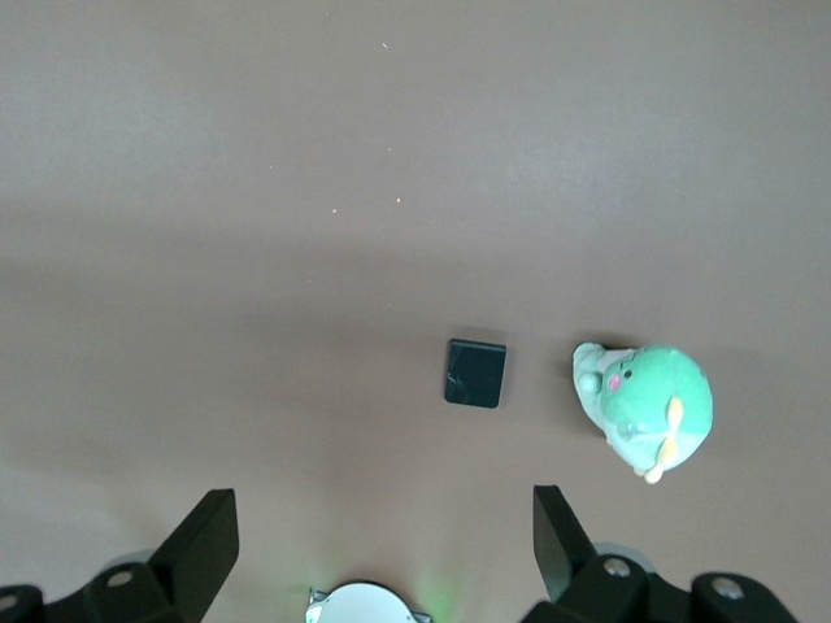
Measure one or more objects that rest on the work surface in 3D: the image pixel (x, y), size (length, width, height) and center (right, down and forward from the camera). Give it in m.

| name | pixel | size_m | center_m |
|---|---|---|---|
| green plush toy | [652, 404] | [0.112, 0.093, 0.181] | [0.235, 0.078, 0.539] |

